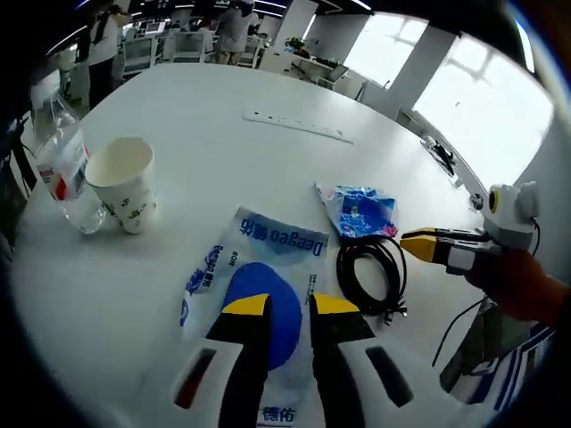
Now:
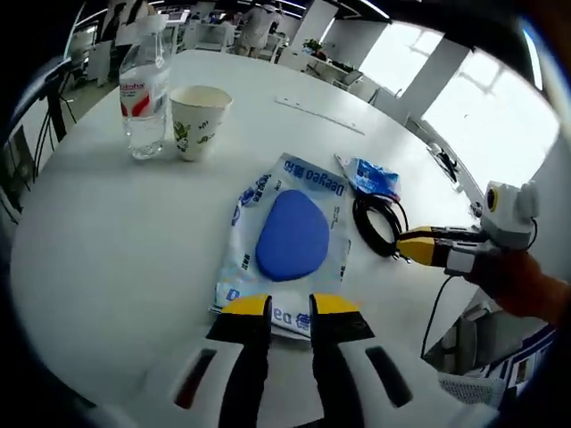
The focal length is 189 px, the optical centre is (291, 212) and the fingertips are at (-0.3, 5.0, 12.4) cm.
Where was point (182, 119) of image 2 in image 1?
[104, 199]
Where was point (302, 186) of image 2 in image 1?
[266, 252]
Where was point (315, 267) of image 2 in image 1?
[283, 358]
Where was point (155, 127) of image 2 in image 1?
[89, 199]
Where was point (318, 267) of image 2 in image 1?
[289, 356]
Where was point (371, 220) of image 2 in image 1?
[359, 278]
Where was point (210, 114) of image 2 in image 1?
[128, 188]
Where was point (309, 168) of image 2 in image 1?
[273, 227]
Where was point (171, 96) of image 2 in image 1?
[86, 171]
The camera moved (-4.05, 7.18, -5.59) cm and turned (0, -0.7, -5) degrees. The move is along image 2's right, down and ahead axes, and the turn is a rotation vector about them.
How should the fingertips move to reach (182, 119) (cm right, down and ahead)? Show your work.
Match in image 1: (104, 199)
Lens distortion: too large to triangulate
Depth by eye ≈ 15.5 cm
Right of the camera ≈ -11.3 cm
Down from the camera ≈ -9.7 cm
From the fingertips = (right, down, depth) − fingertips = (-11.3, -9.7, 15.5) − (-0.3, 5.0, 12.4) = (-11.0, -14.7, 3.1) cm
Between the fingers? no
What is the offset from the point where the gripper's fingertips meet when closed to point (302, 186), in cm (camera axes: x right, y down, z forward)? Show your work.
Match in image 1: (266, 252)
Lens distortion: small
Corrected for the turn = (266, 252) rotated by (0, 0.7, 5) degrees = (265, 250)
Parallax in y = 250 − 186 = 64 px
Pixels from centre = 250 − 212 = 38 px
Depth = (focal length × move down − pixels from centre × move ahead) / parallax = (189 × 7.18 − 38 × (-5.59)) / 64 = (1357.02 − (-212.42)) / 64 = 1569.44 / 64 = 24.5 cm
Right of the camera ≈ 1.6 cm
Down from the camera ≈ -3.4 cm
From the fingertips = (right, down, depth) − fingertips = (1.6, -3.4, 24.5) − (-0.3, 5.0, 12.4) = (1.9, -8.4, 12.1) cm
Between the fingers? no
